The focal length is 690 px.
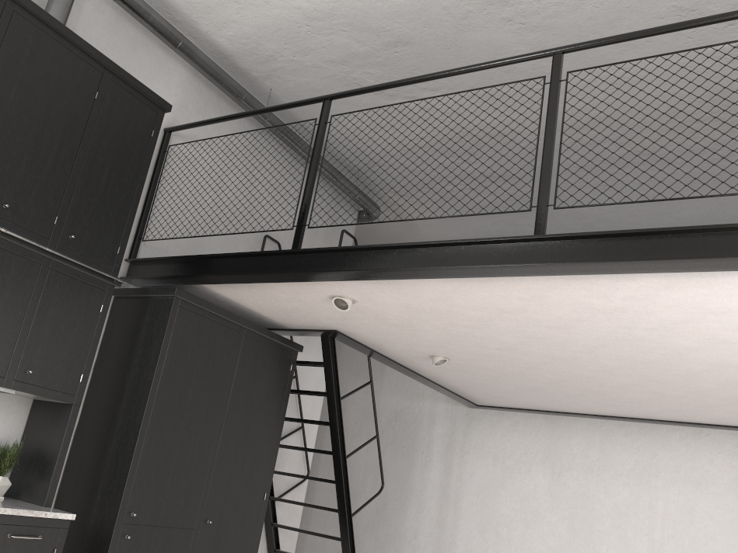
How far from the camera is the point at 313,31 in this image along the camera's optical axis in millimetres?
5035

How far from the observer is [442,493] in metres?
7.38

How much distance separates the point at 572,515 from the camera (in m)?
6.64

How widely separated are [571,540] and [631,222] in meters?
3.22

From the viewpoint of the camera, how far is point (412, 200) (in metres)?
7.48

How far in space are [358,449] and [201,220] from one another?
2.26 metres

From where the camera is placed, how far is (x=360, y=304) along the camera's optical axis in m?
4.39

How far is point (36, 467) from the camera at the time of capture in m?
3.94

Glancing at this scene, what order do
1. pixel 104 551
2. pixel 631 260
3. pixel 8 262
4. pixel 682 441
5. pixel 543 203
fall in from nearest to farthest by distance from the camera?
pixel 631 260
pixel 543 203
pixel 8 262
pixel 104 551
pixel 682 441

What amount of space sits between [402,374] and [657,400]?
10.5 feet

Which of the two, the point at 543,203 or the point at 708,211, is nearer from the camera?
the point at 543,203

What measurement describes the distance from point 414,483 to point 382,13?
499cm

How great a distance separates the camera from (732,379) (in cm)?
459

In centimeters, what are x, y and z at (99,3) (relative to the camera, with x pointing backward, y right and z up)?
(-469, -183, 185)

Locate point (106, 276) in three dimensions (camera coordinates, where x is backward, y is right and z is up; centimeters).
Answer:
(-416, -159, 0)

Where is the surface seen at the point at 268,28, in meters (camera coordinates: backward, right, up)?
(-5.09, -0.74, 1.82)

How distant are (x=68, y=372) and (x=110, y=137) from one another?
4.76 feet

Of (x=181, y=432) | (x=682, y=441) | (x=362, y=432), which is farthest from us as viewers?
(x=362, y=432)

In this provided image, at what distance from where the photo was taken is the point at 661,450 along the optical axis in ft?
21.2

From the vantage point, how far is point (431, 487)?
747 cm

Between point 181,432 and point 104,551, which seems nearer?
point 104,551

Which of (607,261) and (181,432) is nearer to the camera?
(607,261)

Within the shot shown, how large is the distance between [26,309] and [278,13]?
2.66 m
